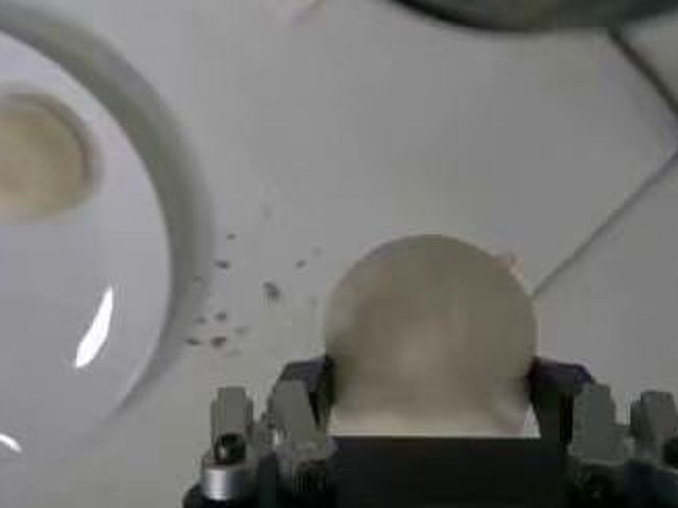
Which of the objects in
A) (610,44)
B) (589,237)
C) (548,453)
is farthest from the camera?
(589,237)

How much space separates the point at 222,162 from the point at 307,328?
0.473 feet

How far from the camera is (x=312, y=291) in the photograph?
0.528 metres

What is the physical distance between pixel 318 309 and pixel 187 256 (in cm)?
10.6

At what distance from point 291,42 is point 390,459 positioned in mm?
365

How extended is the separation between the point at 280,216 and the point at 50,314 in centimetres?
17.9

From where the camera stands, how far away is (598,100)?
49.6cm

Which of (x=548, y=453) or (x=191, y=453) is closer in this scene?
(x=548, y=453)

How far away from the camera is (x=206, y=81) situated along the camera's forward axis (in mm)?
473

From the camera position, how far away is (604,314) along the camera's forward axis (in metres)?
0.556

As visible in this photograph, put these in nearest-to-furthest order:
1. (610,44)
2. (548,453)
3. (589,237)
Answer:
1. (548,453)
2. (610,44)
3. (589,237)

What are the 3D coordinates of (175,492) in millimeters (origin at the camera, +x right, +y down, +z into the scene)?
(-131, 192, 575)

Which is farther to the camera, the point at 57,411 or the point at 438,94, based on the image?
the point at 57,411

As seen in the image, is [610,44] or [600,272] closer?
[610,44]

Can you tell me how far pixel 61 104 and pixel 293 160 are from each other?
6.14 inches

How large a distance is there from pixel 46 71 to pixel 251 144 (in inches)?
5.41

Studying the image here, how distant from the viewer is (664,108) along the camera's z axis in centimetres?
50.2

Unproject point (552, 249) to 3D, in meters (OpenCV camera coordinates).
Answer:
(0.171, -0.003, 0.531)

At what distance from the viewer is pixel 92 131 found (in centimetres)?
45.6

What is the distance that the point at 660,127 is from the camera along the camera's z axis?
0.507 meters

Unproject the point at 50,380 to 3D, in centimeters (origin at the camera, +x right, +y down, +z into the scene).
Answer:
(-21.2, 9.3, 52.8)

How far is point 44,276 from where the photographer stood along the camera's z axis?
503mm

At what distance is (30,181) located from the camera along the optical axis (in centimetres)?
47.6
